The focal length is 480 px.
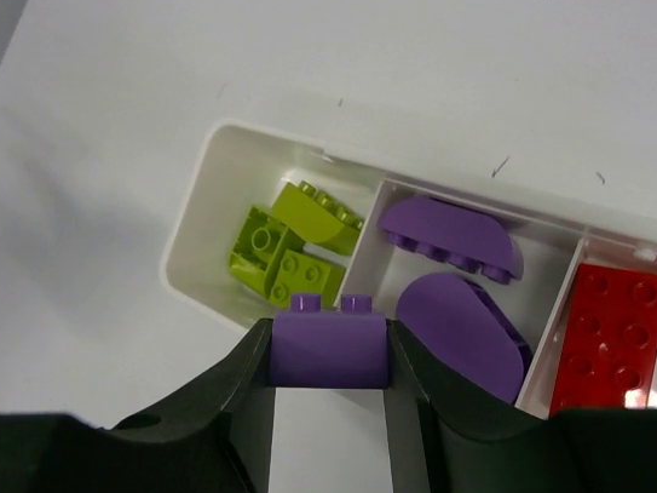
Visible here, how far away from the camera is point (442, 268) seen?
0.234 metres

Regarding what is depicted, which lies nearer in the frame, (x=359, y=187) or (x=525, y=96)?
(x=525, y=96)

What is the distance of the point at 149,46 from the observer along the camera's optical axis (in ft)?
1.299

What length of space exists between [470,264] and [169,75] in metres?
0.290

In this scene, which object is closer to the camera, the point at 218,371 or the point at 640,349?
the point at 218,371

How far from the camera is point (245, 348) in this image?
116 mm

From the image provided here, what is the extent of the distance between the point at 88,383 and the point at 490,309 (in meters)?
0.311

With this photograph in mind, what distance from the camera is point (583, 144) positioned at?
0.215 meters

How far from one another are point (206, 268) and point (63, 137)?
0.854 feet

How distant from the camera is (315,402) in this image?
26.0cm

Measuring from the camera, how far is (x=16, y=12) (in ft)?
1.920

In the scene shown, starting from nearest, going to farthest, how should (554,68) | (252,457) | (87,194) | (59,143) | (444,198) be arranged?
(252,457) → (444,198) → (554,68) → (87,194) → (59,143)

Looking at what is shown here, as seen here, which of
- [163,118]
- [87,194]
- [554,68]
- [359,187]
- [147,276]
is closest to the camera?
[554,68]

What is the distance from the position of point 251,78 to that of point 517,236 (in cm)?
21.0

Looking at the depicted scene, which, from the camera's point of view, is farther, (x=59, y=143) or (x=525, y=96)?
(x=59, y=143)

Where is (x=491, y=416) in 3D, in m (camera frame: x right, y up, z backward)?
(0.026, -0.027, -0.073)

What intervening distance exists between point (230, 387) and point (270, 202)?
213mm

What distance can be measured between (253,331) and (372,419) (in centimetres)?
13.6

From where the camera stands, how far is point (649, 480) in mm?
30

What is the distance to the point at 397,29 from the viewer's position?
0.908 feet

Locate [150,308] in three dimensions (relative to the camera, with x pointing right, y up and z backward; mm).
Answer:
(-127, -44, -341)

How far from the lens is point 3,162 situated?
0.490 meters

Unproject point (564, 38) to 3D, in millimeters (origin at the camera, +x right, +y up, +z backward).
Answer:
(114, 100, -228)
